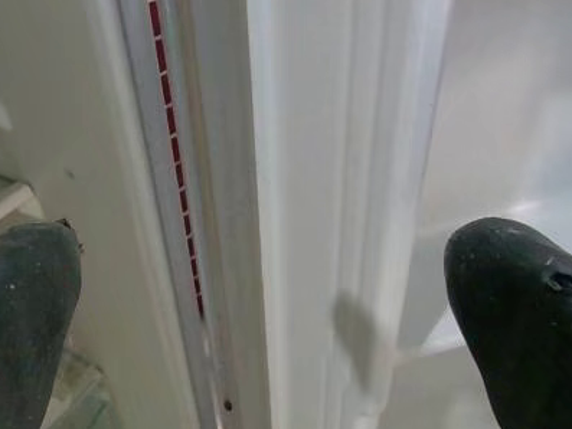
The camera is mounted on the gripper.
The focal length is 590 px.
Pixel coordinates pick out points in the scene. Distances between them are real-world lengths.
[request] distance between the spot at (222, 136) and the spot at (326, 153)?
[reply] 69 mm
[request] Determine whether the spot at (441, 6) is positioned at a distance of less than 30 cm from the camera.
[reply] Yes
